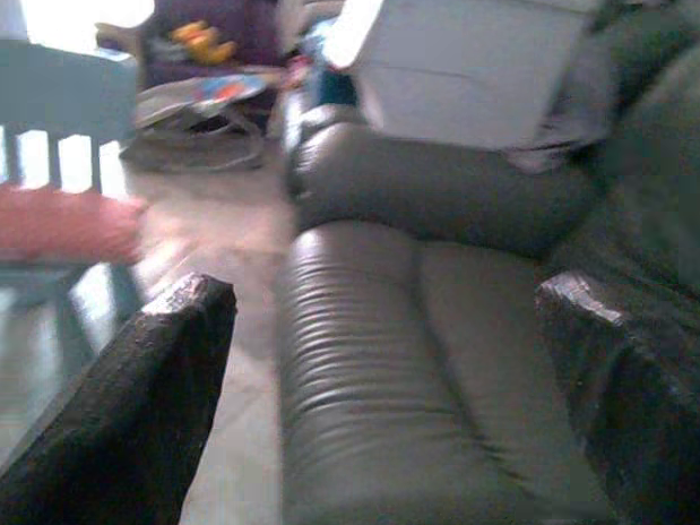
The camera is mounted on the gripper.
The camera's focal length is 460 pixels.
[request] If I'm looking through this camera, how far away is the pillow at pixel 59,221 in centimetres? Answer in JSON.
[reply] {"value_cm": 90.0}
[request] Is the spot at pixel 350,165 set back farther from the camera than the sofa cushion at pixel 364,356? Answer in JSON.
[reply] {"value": true}
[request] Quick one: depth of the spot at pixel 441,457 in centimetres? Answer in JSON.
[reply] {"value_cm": 47.1}
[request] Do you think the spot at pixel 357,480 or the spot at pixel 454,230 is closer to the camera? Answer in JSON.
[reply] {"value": "spot at pixel 357,480"}
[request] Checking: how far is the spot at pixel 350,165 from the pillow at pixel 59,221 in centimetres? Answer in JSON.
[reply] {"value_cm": 58.2}
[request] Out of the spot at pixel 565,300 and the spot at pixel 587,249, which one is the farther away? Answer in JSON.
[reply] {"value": "spot at pixel 587,249"}
